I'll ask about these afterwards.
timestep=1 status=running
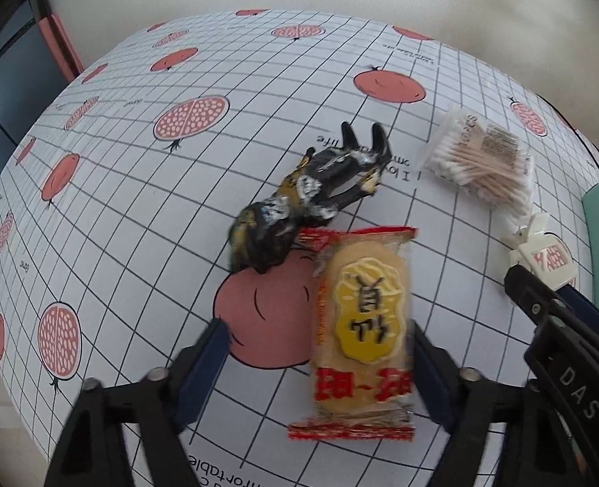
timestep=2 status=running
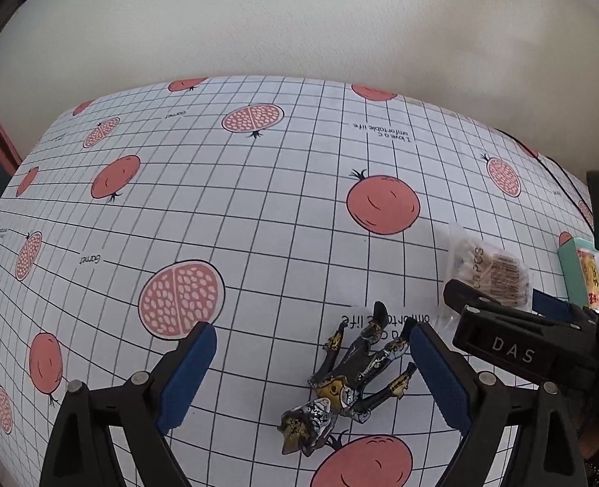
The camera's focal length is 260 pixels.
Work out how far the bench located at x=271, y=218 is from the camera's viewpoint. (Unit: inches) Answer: 8.4
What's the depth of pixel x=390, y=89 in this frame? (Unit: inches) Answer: 13.7
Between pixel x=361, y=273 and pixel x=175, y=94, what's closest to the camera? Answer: pixel x=361, y=273
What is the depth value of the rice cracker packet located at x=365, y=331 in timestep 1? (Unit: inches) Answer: 3.6
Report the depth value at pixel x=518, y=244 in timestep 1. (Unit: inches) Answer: 4.5
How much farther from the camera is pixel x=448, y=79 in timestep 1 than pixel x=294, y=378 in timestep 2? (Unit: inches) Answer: 1.9
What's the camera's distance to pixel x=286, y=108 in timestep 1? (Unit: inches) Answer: 6.9
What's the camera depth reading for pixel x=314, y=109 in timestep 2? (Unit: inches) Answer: 11.7
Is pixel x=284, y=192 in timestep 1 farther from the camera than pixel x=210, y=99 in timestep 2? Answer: No.
